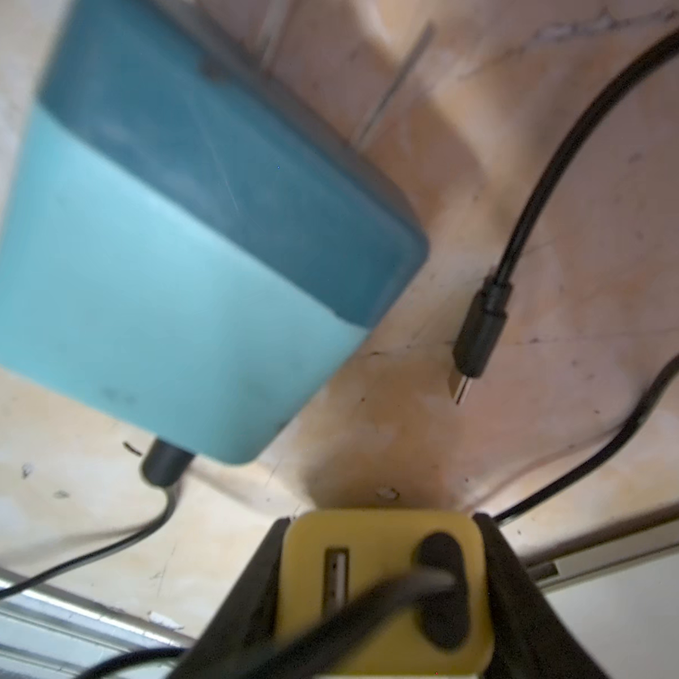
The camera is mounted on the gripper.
| the loose black plug at x=478, y=329 offset from gripper (L/R) | right 2 cm |
| shift to point the fingers at the yellow charger at x=383, y=541 | right 0 cm, then up 2 cm |
| range to the teal charger at x=195, y=252 from gripper tips | 8 cm |
| vertical error from the tool axis to the loose black plug at x=478, y=329, wrist view | up 6 cm |
